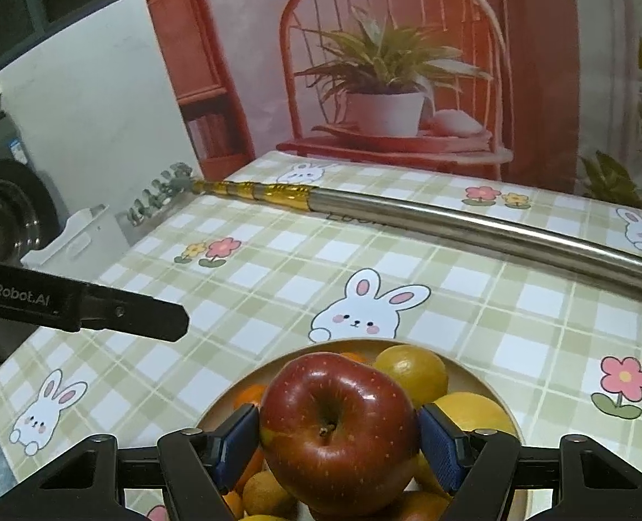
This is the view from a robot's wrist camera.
- Find the depth of pixel (431, 410).
(A) 5.6 cm
(B) 12.2 cm
- B
- Does pixel (165, 411) or pixel (134, 107) sit farther from the camera?
(A) pixel (165, 411)
(B) pixel (134, 107)
- B
- Using depth, how far is pixel (608, 125) from pixel (110, 76)?
(A) 74.3 cm
(B) 141.5 cm
- B
